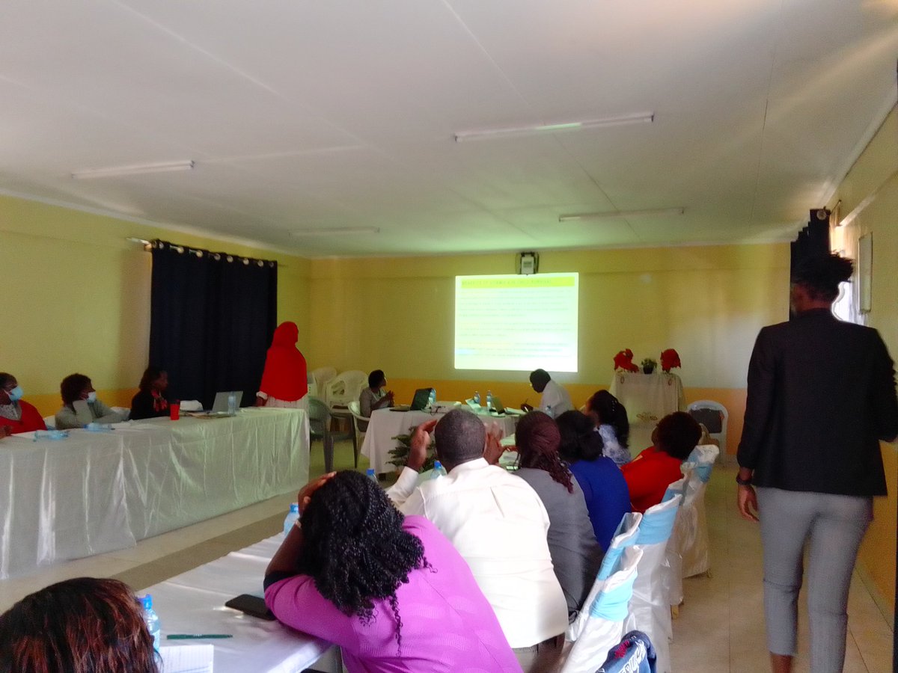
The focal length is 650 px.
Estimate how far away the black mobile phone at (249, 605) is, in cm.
164.2
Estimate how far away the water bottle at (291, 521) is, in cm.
223.2
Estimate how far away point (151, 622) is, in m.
1.332
